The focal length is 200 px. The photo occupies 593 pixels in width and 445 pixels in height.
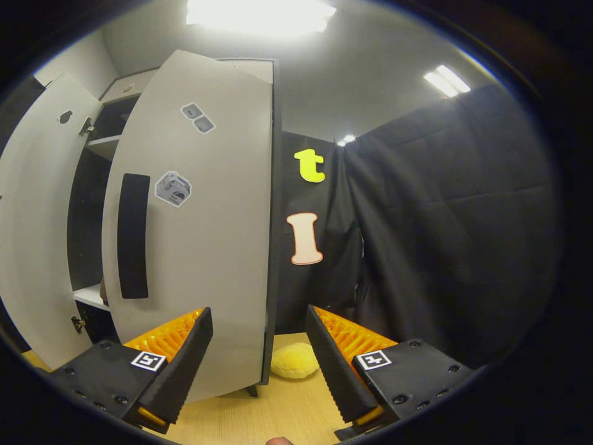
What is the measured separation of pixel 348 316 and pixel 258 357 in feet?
2.85

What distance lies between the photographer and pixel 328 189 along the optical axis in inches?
48.31

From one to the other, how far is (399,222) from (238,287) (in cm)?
79.1

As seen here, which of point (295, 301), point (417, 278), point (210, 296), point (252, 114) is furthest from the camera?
point (295, 301)

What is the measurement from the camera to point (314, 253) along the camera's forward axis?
3.594 feet

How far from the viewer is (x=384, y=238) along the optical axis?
90.5 cm

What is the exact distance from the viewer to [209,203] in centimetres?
28.6

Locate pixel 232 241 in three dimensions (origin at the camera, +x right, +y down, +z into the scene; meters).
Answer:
(-0.102, 0.036, 0.303)

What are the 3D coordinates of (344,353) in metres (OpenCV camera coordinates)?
(0.030, 0.077, 0.081)

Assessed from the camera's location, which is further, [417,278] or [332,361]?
[417,278]

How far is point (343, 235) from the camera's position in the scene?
1113 millimetres

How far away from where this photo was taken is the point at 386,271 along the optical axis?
33.66 inches

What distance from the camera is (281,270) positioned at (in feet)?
3.52

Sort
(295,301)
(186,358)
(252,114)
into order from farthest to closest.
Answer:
1. (295,301)
2. (252,114)
3. (186,358)

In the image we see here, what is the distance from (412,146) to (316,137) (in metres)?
0.85

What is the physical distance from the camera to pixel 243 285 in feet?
1.01

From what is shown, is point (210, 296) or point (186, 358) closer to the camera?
point (186, 358)

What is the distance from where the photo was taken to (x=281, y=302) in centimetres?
103.5

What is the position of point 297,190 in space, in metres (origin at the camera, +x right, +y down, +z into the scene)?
(0.010, -0.222, 1.212)

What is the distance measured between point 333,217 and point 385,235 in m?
0.35

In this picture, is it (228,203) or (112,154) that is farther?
(112,154)

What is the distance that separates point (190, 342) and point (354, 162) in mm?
1269

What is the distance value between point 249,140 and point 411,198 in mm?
756
